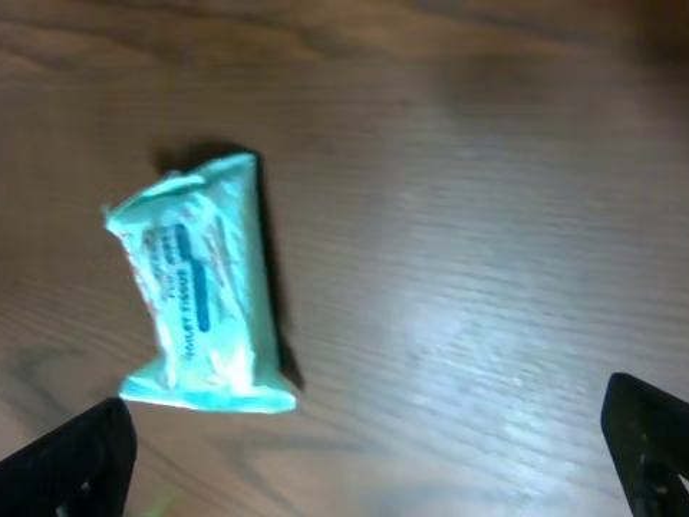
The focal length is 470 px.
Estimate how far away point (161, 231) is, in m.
0.203
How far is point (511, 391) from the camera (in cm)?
19.6
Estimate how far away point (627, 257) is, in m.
0.163
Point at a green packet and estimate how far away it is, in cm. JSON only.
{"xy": [184, 224], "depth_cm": 20.3}
